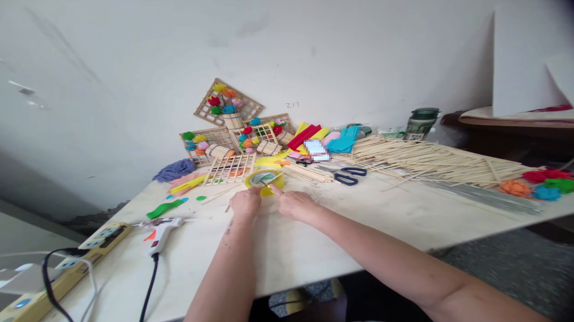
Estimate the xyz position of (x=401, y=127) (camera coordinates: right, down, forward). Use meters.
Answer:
(0.551, -0.211, 0.712)

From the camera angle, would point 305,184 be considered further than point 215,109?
No

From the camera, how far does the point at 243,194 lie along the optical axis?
0.36 meters

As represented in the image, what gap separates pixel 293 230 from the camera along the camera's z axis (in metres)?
0.32

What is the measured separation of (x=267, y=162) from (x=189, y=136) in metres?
0.39

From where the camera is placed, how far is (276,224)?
0.34 m

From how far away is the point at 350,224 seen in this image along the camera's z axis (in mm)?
237

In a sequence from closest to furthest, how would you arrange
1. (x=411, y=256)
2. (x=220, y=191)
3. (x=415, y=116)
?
1. (x=411, y=256)
2. (x=220, y=191)
3. (x=415, y=116)

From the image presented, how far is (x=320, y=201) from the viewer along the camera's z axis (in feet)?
1.28

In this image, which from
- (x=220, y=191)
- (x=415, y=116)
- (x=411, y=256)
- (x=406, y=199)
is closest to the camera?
(x=411, y=256)

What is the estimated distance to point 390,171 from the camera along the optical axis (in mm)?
459

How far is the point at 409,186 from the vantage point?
402 mm

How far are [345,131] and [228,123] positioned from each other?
57.0 cm

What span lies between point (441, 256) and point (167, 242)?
134.0 cm

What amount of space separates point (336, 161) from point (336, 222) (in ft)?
1.22

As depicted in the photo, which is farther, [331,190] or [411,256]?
[331,190]

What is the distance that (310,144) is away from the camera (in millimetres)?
658

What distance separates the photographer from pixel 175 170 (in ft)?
2.14

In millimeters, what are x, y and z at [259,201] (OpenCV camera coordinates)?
(-68, 132, 352)

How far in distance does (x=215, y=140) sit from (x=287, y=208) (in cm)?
60.1

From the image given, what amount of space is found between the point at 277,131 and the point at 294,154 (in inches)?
6.65

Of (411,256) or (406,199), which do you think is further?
(406,199)

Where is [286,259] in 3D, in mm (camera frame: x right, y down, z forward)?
(-1, 242, 266)
